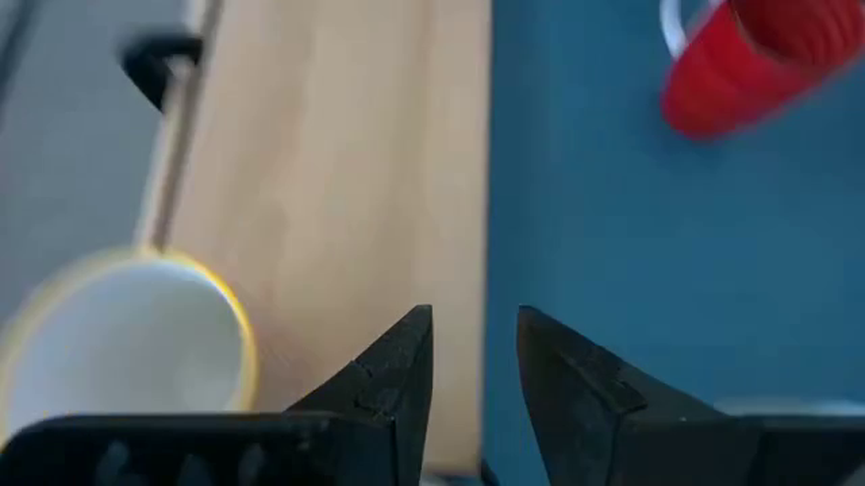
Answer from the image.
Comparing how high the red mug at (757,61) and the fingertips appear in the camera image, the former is higher.
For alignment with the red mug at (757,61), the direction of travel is right.
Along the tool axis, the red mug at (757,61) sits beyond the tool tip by 6.9 in.
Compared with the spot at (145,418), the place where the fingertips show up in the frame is higher.
